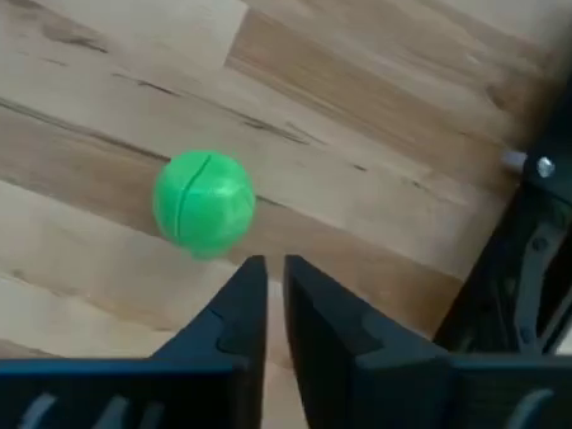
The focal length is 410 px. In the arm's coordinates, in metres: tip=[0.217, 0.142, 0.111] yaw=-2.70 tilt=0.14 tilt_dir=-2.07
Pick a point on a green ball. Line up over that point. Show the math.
Green ball: pixel (204, 203)
Going straight down, the gripper lands at: (238, 196)
Error right in the picture ≈ -0.015 m
Error up in the picture ≈ -0.002 m
Picture right, in the arm's axes = (cos(yaw), sin(yaw)) = (cos(-2.70), sin(-2.70)) = (-0.904, -0.427)
Picture up, in the arm's axes = (-sin(yaw), cos(yaw)) = (0.427, -0.904)
Move = error right × picture right + error up × picture up = -0.015 × (-0.904, -0.427) + (-0.002) × (0.427, -0.904) = (0.013, 0.008) m
New position = tip + move = (0.217, 0.142) + (0.013, 0.008) = (0.230, 0.150) m
Length of the move = √(0.013² + 0.008²) = 0.015 m
Already lined up (within 0.02 m)? 0.015 < 0.02, so yes
